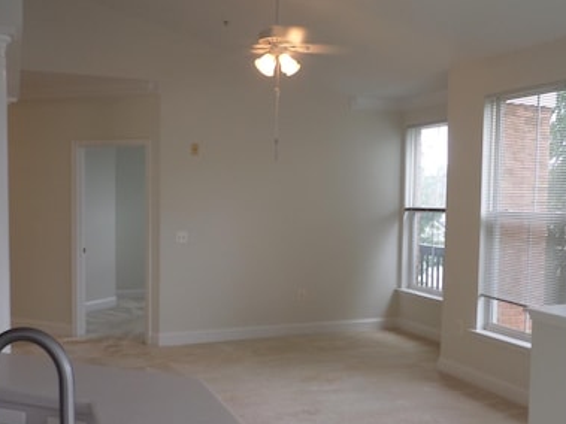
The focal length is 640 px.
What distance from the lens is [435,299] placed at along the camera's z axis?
677cm

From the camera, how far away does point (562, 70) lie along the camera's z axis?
4239 millimetres

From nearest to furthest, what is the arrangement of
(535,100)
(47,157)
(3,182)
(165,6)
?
(3,182)
(535,100)
(165,6)
(47,157)

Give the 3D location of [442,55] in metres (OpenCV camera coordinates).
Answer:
(1.33, -1.29, 5.23)

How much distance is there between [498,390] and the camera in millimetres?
4761

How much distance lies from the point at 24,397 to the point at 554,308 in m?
2.30

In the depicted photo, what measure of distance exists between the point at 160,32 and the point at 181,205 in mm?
1680

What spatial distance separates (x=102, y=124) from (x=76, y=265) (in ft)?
4.78

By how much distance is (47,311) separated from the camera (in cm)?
693

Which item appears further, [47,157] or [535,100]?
[47,157]

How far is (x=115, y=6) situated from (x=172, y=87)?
87cm

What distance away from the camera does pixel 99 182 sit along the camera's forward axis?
8254 mm

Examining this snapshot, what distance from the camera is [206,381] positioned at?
5.23 m

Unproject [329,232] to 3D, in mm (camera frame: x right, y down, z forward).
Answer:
(525, 228, 7131)

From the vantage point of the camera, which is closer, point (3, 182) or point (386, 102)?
point (3, 182)

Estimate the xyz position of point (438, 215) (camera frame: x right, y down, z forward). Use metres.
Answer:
(1.70, 0.04, 6.85)

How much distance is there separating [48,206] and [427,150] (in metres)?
4.11

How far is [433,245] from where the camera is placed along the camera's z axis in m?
6.99

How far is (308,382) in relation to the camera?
5.20 m

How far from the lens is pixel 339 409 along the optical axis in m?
4.53

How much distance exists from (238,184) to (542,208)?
10.7 ft

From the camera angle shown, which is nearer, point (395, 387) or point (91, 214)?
point (395, 387)

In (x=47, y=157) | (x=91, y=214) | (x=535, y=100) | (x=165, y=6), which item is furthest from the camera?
(x=91, y=214)
